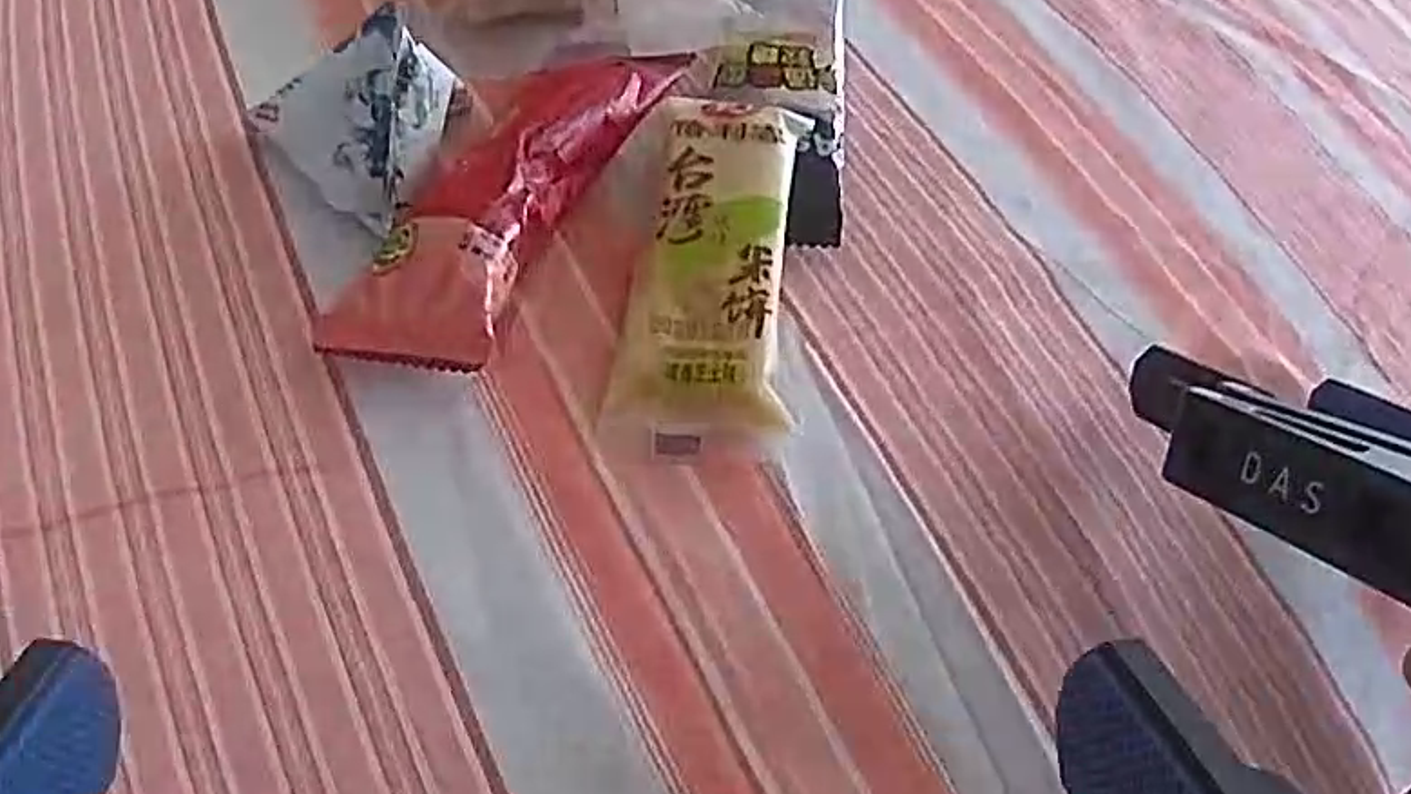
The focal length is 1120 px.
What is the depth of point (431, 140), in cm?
26.4
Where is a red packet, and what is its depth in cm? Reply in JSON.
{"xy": [504, 216], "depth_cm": 23.9}
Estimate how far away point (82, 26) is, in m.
0.304
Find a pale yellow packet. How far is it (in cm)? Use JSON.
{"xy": [707, 292], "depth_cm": 24.7}
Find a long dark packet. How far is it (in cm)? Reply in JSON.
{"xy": [794, 26], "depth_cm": 32.5}
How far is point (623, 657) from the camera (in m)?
0.206
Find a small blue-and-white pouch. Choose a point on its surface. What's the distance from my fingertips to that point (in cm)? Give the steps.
Where the fingertips would meet: pixel (578, 617), depth ≈ 13.1 cm
Small blue-and-white pouch: pixel (363, 125), depth ≈ 25.2 cm
Ahead = object depth - fingertip depth = 25.2 - 13.1 = 12.1 cm
Right of the fingertips ≈ -5.0 cm
Down from the fingertips ≈ -8.1 cm
Distance = √(ahead² + right² + down²) = √(12.1² + (-5.0)² + (-8.1)²) = 15.4 cm
